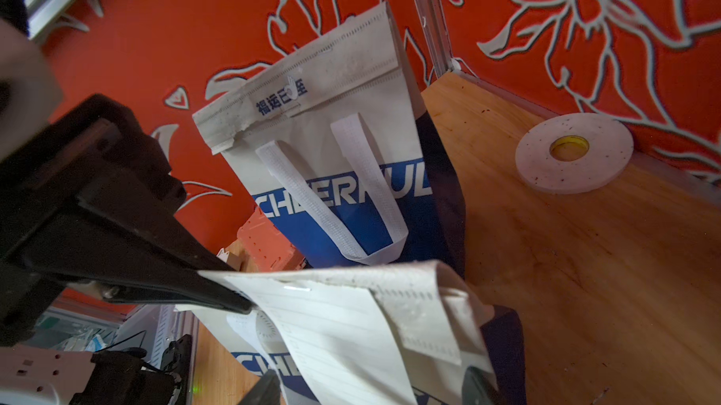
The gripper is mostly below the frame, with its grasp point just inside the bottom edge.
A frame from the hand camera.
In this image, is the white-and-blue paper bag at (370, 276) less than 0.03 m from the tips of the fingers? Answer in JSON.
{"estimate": false}
